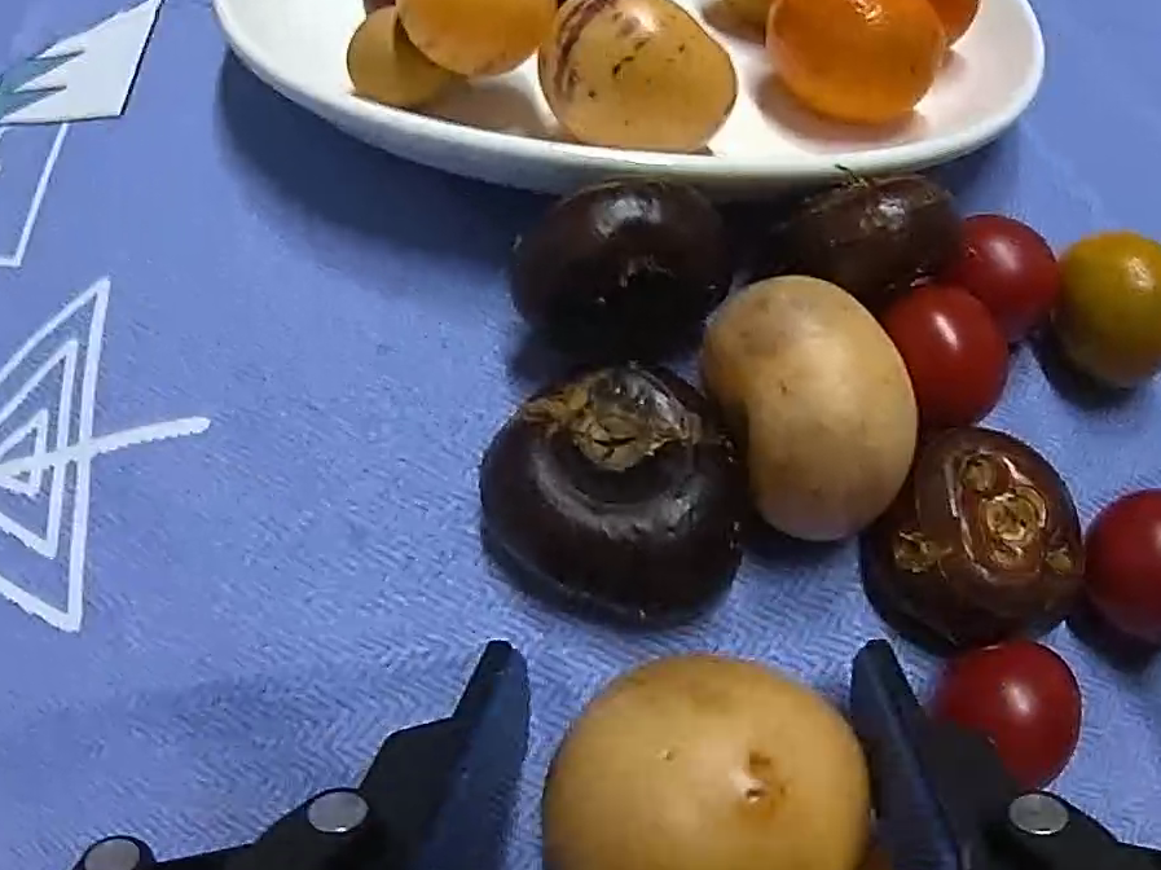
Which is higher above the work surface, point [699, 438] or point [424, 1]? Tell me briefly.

Point [424, 1] is higher.

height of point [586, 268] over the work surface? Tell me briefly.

Its height is 30 millimeters.

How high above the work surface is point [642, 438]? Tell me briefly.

It's 20 millimeters up.

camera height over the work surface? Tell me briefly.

The camera is at 131 millimeters.

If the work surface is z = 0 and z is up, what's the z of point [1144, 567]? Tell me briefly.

It's 21 millimeters up.

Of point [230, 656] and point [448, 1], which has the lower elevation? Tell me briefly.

It's point [230, 656].

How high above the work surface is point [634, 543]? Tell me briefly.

It's 20 millimeters up.

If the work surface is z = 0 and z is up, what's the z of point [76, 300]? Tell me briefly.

Its height is 0 millimeters.

